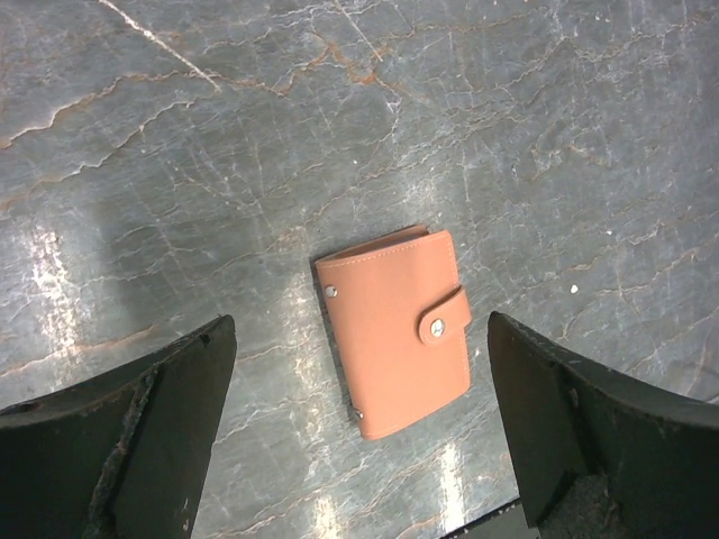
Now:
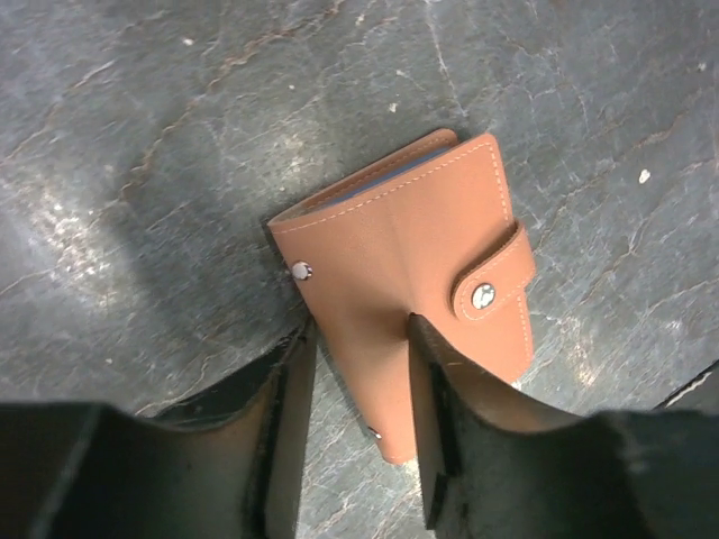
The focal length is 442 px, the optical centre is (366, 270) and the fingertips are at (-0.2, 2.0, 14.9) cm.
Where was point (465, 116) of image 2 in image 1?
[475, 227]
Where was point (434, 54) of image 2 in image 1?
[464, 192]
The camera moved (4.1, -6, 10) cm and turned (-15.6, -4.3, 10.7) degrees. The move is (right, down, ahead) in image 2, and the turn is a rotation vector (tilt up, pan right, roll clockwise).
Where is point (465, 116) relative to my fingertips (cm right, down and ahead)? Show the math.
Match in image 1: (475, 227)
Lens distortion: small
Corrected for the turn = (475, 227) rotated by (15.6, 4.3, -10.7) degrees = (498, 72)
Shift in y = 72 - 116 = -44 px
Pixels from centre = 72 - 270 = -198 px
Depth = (focal length * move down - pixels from centre * move ahead) / shift = (442 * (-6) - (-198) * 10) / (-44) = (-2652 - (-1980)) / (-44) = -672 / (-44) = 15.3 cm
Right of the camera = (x - centre x) * depth / focal length = (465 - 366) * 15.3 / 442 = 3.4 cm
Down from the camera = (y - centre y) * depth / focal length = (116 - 270) * 15.3 / 442 = -5.3 cm
From the fingertips = (right, down, depth) - fingertips = (3.4, -5.3, 15.3) - (-0.2, 2.0, 14.9) = (3.6, -7.3, 0.4) cm
Between the fingers? no
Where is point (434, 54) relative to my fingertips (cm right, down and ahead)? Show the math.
Match in image 1: (464, 192)
Lens distortion: small
Corrected for the turn = (464, 192) rotated by (15.6, 4.3, -10.7) degrees = (481, 33)
Shift in x = 481 - 434 = 47 px
Pixels from centre = 481 - 366 = 115 px
Depth = (focal length * move right - pixels from centre * move ahead) / shift = (442 * 4.1 - 115 * 10) / 47 = (1812.2 - 1150) / 47 = 662.2 / 47 = 14.1 cm
Right of the camera = (x - centre x) * depth / focal length = (434 - 366) * 14.1 / 442 = 2.2 cm
Down from the camera = (y - centre y) * depth / focal length = (54 - 270) * 14.1 / 442 = -6.9 cm
From the fingertips = (right, down, depth) - fingertips = (2.2, -6.9, 14.1) - (-0.2, 2.0, 14.9) = (2.4, -8.9, -0.8) cm
Between the fingers? no
